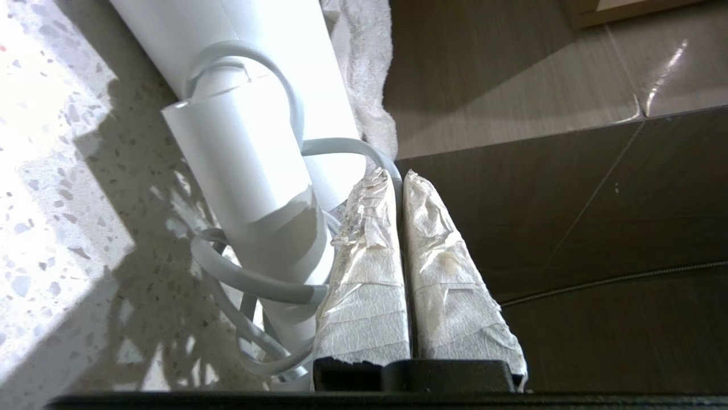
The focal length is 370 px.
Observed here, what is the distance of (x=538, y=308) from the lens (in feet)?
3.443

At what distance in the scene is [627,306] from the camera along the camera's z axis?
98.5 centimetres

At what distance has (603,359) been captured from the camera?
0.965 meters

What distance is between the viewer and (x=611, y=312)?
39.08 inches

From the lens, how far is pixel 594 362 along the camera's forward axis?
0.968m

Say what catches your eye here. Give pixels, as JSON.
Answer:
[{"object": "hair dryer", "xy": [251, 171]}, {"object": "speckled worktop", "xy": [63, 188]}]

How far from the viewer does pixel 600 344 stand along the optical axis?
977 millimetres

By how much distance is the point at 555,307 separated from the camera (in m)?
1.037

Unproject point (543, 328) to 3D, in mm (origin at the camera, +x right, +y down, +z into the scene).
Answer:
(514, 348, 1033)

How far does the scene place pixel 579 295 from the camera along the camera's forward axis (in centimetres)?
102.3
